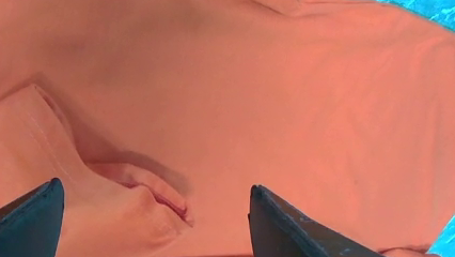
Which way is the orange cloth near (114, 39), left or right of the gripper jaws?

left

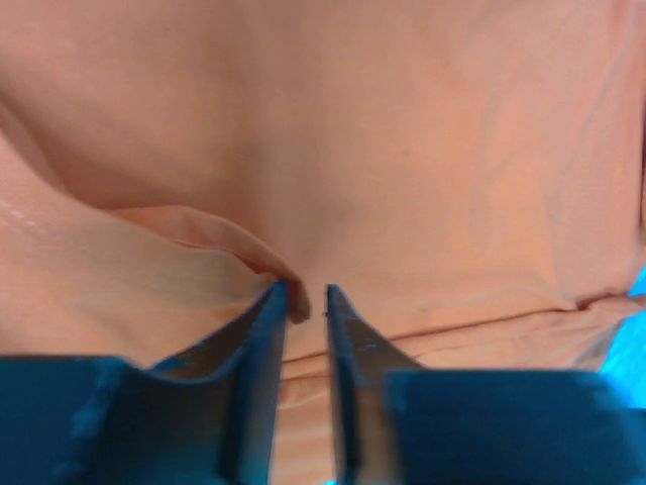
Which way is the orange cloth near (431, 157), left or right of the gripper jaws?

right

